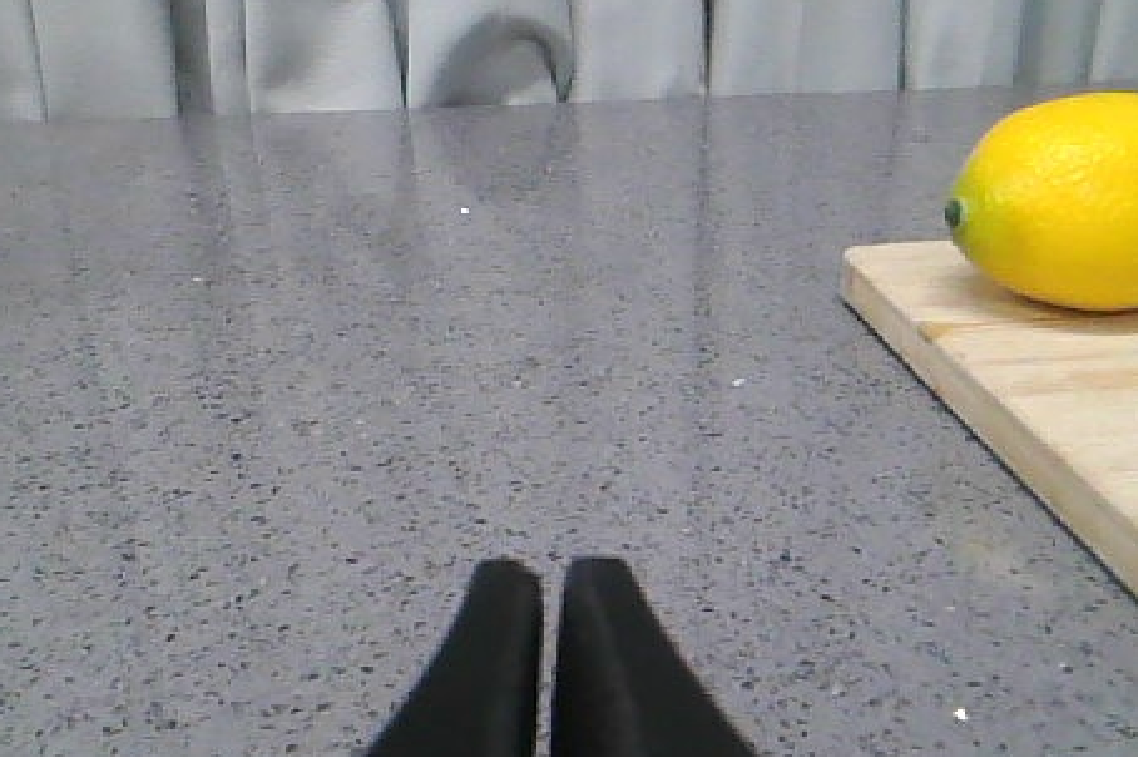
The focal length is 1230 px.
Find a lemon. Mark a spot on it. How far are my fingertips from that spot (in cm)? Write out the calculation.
Where the fingertips would meet: pixel (548, 646), depth ≈ 11.6 cm
Lemon: pixel (1099, 201), depth ≈ 33.6 cm
Forward = object depth − fingertip depth = 33.6 − 11.6 = 22.0 cm
Right of the fingertips ≈ 14.8 cm
Down from the fingertips ≈ -5.8 cm
Distance = √(forward² + right² + down²) = √(22.0² + 14.8² + (-5.8)²) = 27.1 cm
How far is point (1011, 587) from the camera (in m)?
0.272
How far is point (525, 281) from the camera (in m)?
0.451
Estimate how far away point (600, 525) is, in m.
0.298
